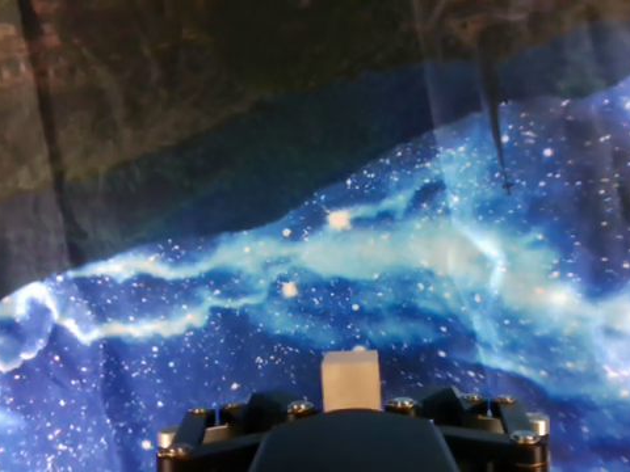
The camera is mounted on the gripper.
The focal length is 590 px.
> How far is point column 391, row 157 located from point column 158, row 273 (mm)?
147 mm
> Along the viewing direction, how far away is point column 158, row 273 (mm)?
342 mm
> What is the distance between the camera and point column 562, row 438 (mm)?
327 mm
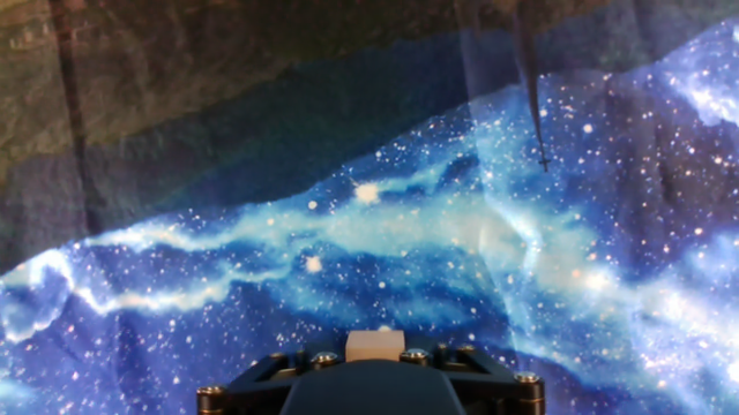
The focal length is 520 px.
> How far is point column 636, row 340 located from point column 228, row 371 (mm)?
222 mm
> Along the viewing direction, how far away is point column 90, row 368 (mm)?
288 mm
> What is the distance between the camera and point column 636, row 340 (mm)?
281 mm
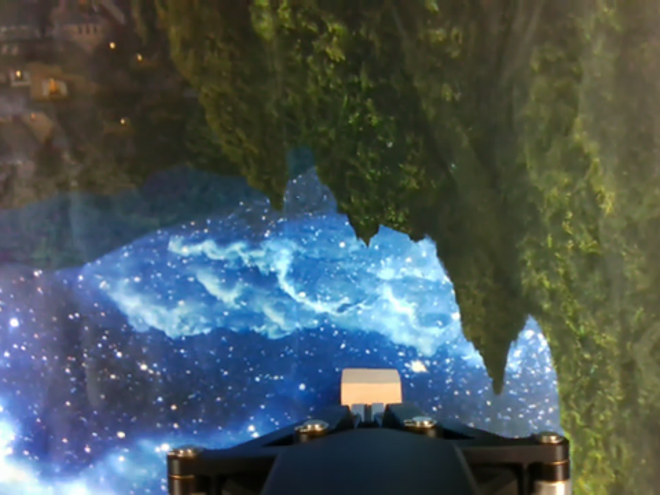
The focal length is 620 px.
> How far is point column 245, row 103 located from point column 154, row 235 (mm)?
84 mm
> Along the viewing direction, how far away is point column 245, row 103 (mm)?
328 mm
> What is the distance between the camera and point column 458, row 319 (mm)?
329 mm
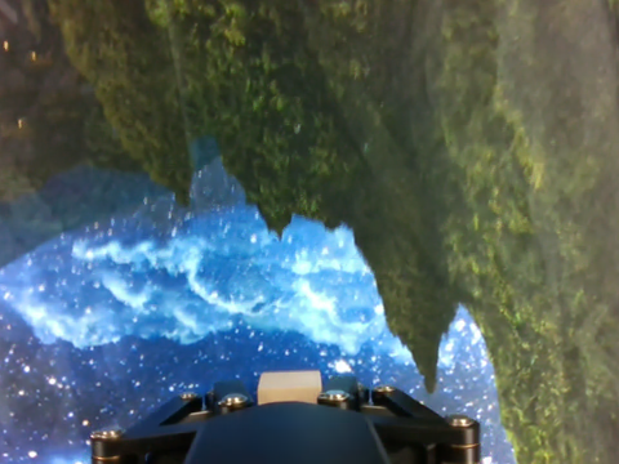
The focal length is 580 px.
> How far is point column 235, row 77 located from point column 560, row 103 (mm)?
160 mm
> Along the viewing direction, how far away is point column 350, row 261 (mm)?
291 mm
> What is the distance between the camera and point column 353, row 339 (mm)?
291 mm
